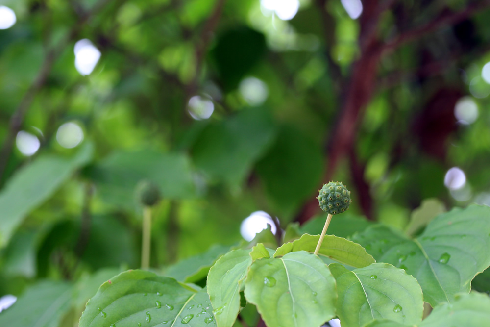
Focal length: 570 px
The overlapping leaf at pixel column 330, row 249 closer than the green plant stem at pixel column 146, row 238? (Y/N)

Y

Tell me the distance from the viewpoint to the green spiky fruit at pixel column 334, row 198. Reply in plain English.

The scene depth at the green spiky fruit at pixel column 334, row 198 is 0.249 metres.

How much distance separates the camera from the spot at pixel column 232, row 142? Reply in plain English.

Relative to the camera, the spot at pixel column 232, row 142 sits at a depth of 0.527 metres.

